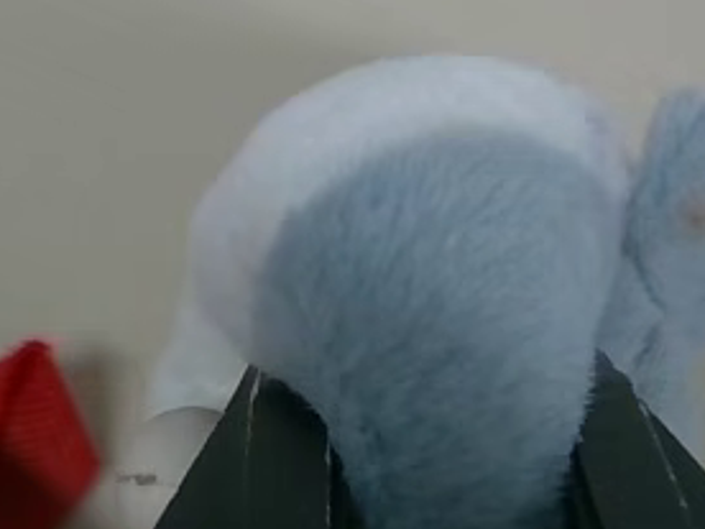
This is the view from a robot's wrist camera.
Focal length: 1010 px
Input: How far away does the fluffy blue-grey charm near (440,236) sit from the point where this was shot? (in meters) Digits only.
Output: 0.071
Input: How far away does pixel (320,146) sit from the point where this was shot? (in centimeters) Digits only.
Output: 7.7
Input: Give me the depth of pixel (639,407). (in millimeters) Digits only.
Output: 75
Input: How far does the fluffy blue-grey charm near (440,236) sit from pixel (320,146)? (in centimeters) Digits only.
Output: 1.2
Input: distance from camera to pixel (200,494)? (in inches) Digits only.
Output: 2.6
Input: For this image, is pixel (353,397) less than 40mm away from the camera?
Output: no
